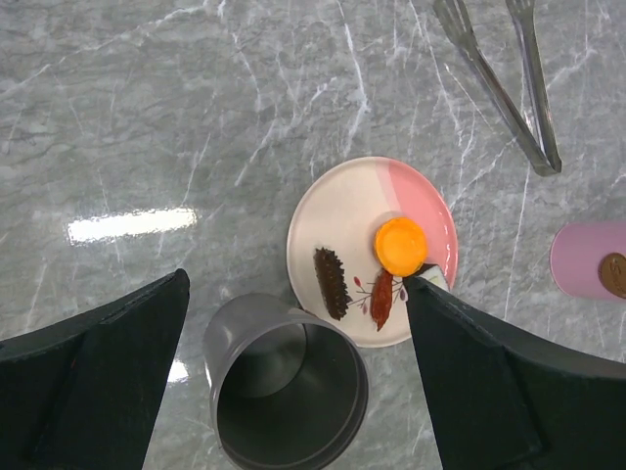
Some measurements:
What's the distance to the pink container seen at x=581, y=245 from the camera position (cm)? 48.0 centimetres or so.
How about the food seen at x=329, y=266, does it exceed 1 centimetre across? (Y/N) Y
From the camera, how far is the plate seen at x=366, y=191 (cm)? 42.7 centimetres, roughly.
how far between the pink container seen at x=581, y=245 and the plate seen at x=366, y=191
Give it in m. Around 0.292 metres, point to point.
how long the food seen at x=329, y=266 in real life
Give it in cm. Roughly 7.3 centimetres.
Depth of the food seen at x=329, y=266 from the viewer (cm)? Maybe 39.2 centimetres.
